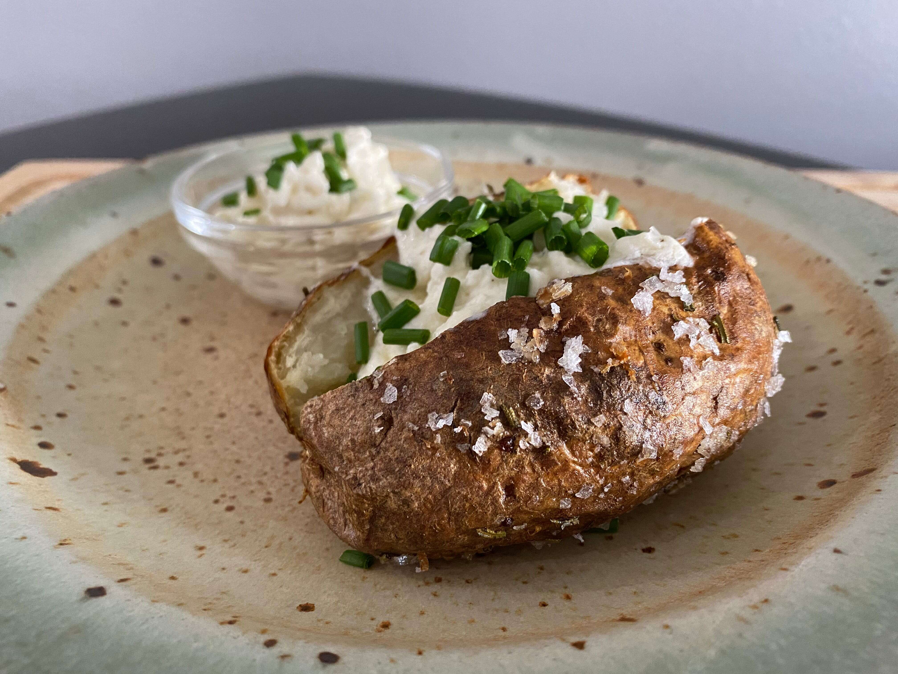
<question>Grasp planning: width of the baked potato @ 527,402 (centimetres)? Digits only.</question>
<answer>6.9</answer>
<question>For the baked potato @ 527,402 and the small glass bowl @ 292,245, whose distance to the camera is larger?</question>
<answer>small glass bowl</answer>
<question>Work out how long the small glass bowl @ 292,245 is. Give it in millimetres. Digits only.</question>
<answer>74</answer>
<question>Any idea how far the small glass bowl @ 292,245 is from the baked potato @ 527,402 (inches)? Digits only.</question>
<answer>4.2</answer>
